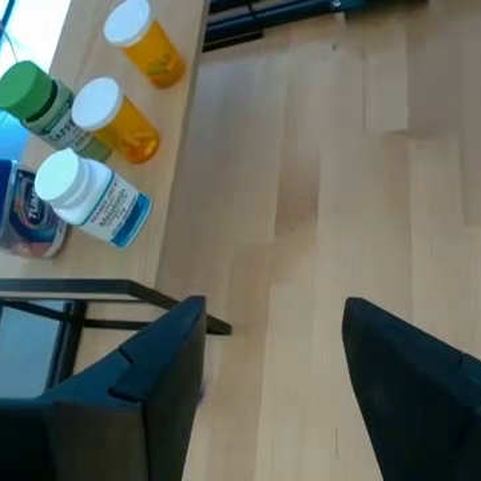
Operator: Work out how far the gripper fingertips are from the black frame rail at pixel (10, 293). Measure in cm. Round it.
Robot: 31
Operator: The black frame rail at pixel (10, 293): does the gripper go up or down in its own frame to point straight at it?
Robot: down
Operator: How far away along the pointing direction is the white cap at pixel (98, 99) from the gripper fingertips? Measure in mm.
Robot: 253
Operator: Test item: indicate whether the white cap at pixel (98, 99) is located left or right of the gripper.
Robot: left
